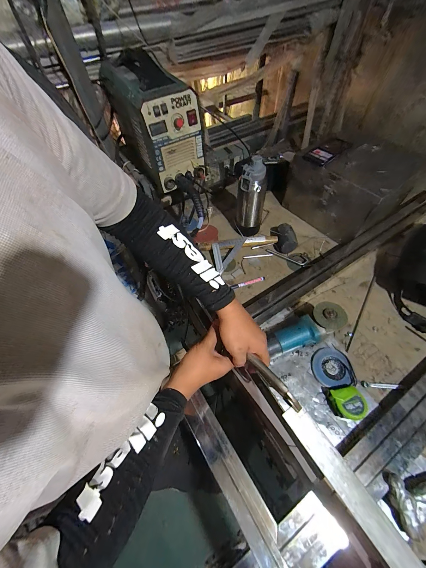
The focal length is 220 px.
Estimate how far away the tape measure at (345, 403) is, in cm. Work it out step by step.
Edge pixels: (327, 403), (367, 403)
Physical size parallel to the image plane ≈ 9.0 cm
Size in pixels = 367 − 327 = 40 px
Depth = focal length × physical size / size in pixels = 220 × 9.0 / 40 = 49.5 cm
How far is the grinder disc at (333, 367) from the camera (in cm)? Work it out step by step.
Edge pixels: (310, 367), (352, 367)
Physical size parallel to the image plane ≈ 10.5 cm
Size in pixels = 352 − 310 = 42 px
Depth = focal length × physical size / size in pixels = 220 × 10.5 / 42 = 55.0 cm
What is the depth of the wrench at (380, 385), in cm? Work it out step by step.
Edge pixels: (360, 383), (399, 387)
Physical size parallel to the image plane ≈ 9.3 cm
Size in pixels = √((399 − 360)² + (387 − 383)²) = 39 px
Depth = focal length × physical size / size in pixels = 220 × 9.3 / 39 = 52.5 cm
